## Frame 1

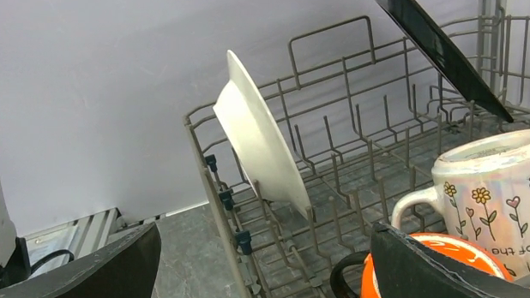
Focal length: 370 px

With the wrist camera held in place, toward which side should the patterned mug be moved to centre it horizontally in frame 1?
Left.
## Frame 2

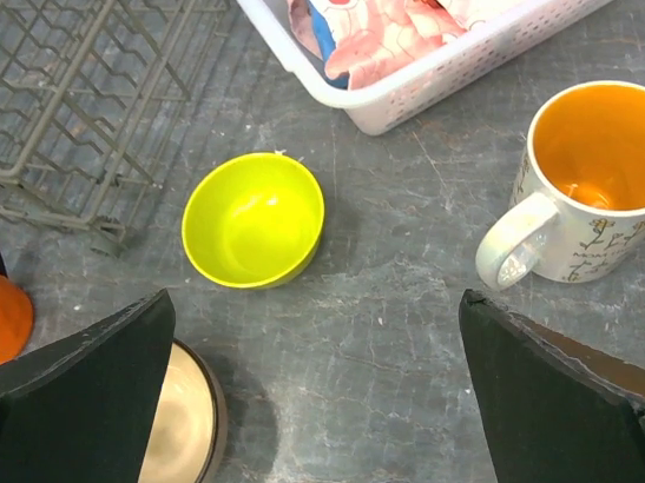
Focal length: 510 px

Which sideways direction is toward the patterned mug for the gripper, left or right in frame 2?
Right.
